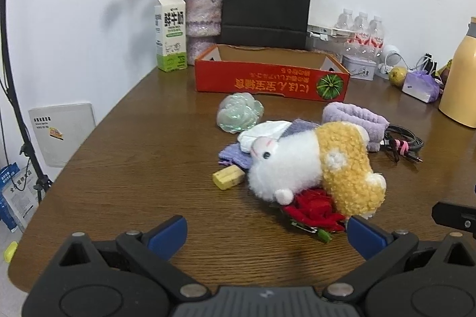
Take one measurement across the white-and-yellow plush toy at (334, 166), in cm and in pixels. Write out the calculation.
Actual size ~ 12.7 cm
Edges: (250, 152), (381, 175)
Size in pixels = sqrt((381 - 250)**2 + (175 - 152)**2) = 133 px
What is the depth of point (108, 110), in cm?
85.6
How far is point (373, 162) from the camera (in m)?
0.346
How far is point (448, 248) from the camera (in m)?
0.071
